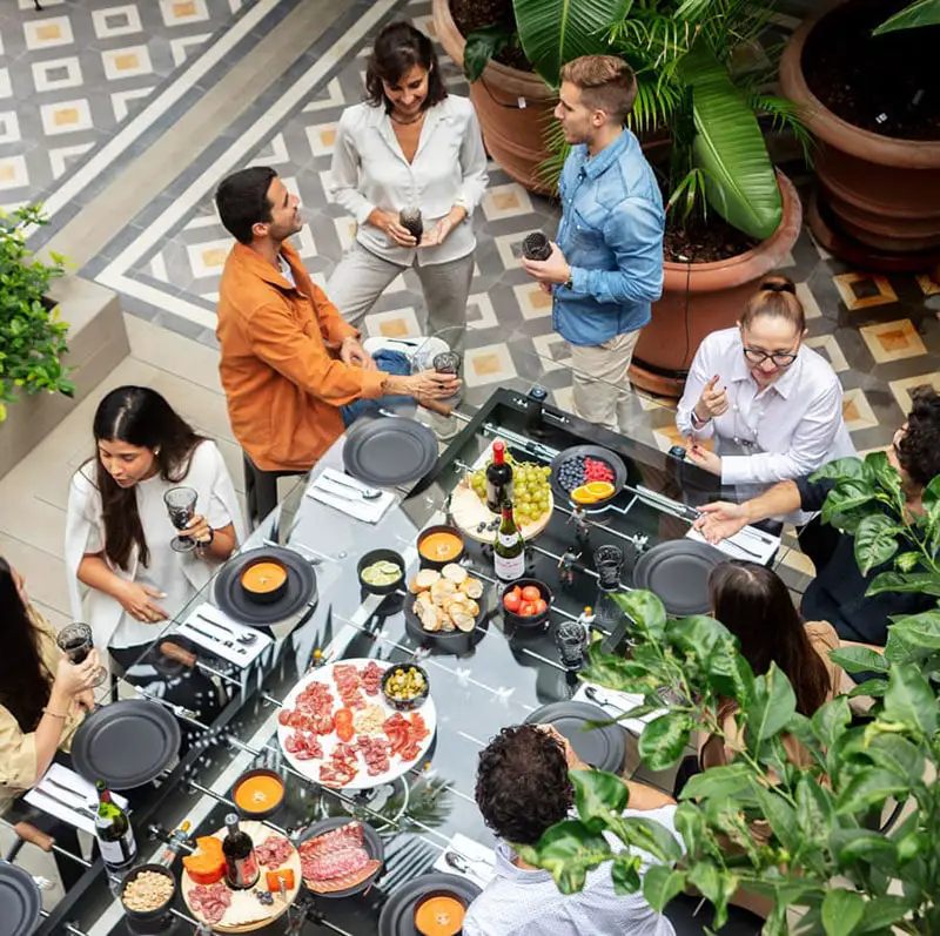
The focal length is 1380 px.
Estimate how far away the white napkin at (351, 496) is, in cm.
360.2
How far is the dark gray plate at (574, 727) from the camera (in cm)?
309.2
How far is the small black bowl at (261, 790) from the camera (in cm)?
307.0
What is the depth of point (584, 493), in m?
3.545
